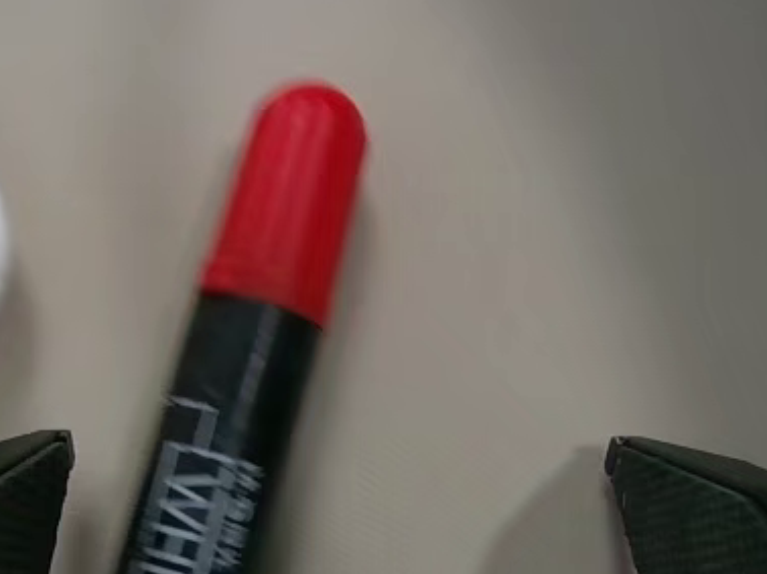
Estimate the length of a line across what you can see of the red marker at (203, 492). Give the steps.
Actual size: about 1.5 cm
Edges: (145, 477), (270, 511)
Size in the image = sqrt((270 - 145)^2 + (511 - 477)^2) = 130 px
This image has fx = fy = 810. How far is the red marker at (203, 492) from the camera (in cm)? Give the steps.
Distance = focal length * actual size / size in the image = 810 * 1.5 / 130 = 9.3 cm
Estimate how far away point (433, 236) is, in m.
0.11
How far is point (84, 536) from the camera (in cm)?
10.5
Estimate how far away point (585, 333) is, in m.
0.11
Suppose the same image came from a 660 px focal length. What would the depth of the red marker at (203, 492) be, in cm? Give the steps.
Distance = focal length * actual size / size in the image = 660 * 1.5 / 130 = 7.6 cm
